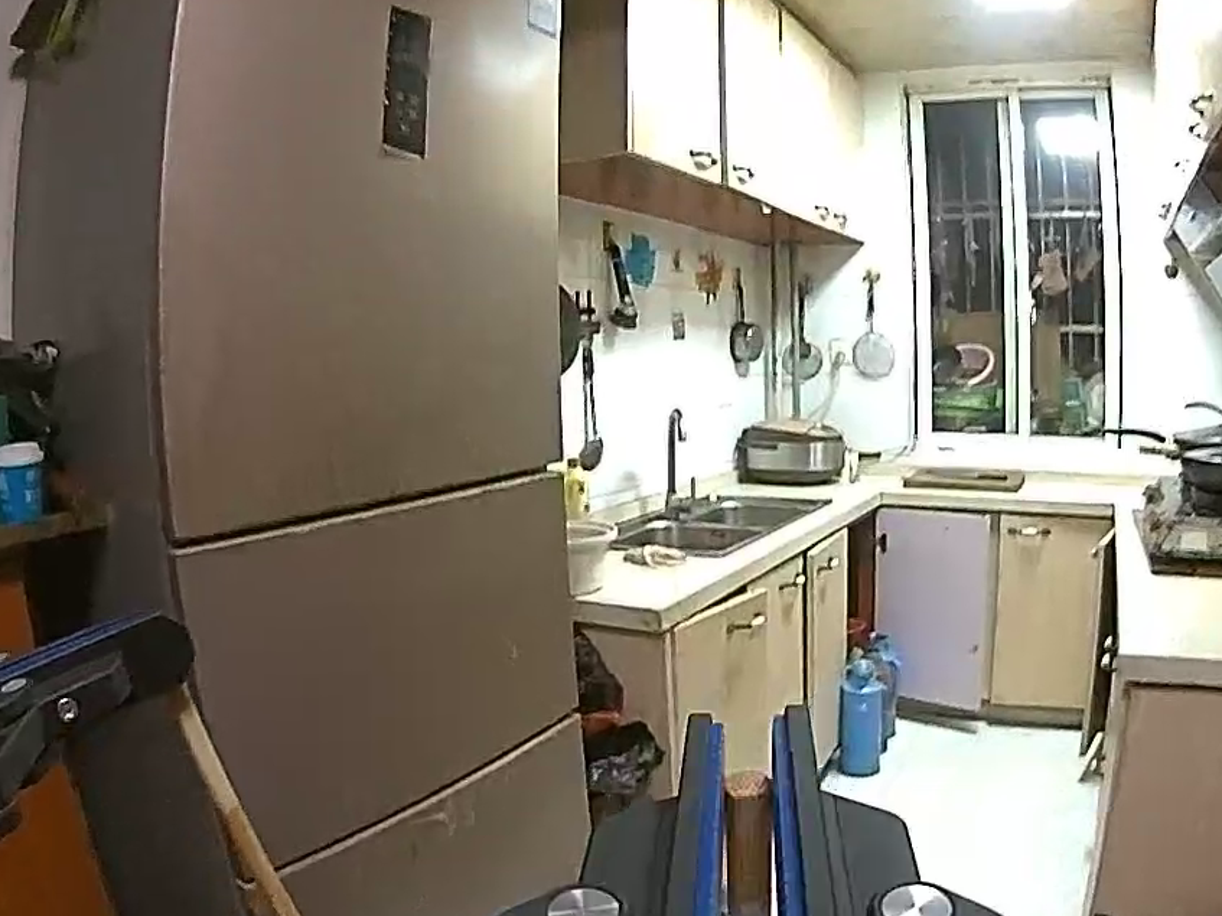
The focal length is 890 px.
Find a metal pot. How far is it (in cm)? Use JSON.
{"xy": [772, 453], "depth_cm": 308.2}
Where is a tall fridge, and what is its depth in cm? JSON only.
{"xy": [292, 160], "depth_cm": 74.7}
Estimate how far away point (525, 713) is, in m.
1.120
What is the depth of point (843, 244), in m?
3.276
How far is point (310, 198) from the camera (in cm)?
77.5
